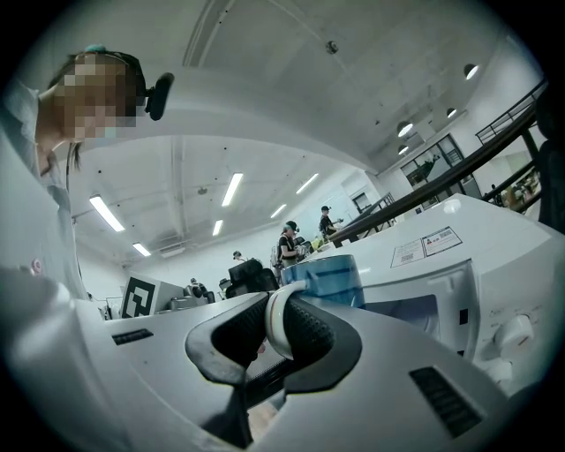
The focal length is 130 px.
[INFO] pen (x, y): no pen in view
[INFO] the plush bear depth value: no plush bear visible
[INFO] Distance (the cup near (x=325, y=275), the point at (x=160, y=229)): 4.95 m
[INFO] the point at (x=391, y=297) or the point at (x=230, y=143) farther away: the point at (x=230, y=143)
